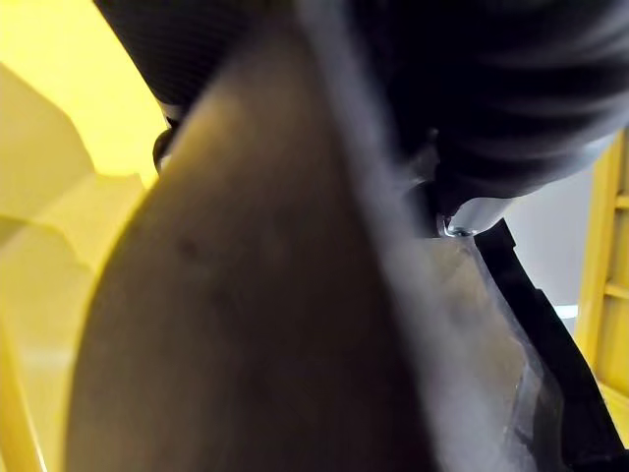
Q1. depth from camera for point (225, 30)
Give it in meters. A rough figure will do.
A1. About 0.06 meters

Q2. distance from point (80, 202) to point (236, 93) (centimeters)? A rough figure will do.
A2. About 12 centimeters

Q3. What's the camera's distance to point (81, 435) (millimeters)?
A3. About 79 millimeters

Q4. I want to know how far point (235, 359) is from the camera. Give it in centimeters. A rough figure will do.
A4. About 6 centimeters

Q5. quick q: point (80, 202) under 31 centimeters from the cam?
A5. Yes

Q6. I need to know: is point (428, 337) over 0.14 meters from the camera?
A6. No

